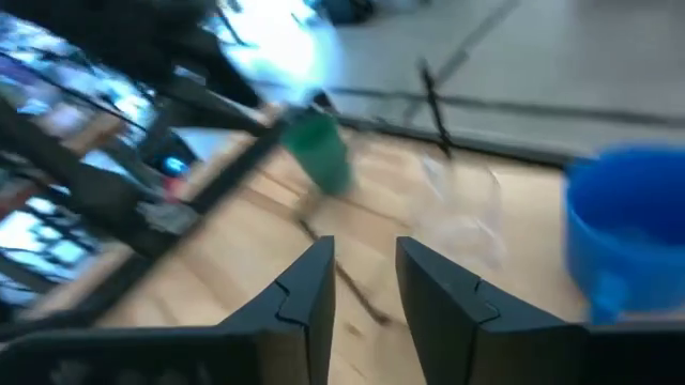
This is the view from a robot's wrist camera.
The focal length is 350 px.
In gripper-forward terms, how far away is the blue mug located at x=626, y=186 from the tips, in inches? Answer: 5.2 inches forward.
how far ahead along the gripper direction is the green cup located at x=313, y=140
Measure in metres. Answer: Roughly 0.391 metres.
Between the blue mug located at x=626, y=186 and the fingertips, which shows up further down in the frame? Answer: In the frame, the fingertips appear further down.
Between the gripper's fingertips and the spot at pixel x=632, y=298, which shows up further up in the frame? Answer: In the frame, the gripper's fingertips appear further up.
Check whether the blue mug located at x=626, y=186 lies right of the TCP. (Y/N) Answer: Y
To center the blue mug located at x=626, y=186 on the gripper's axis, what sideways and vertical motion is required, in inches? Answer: To center the blue mug located at x=626, y=186 on the tool axis, the gripper moves 7.4 inches to the right and 1.0 inches down.
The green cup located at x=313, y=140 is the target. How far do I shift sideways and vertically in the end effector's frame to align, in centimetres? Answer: Go 5.1 centimetres to the left and 5.1 centimetres down.
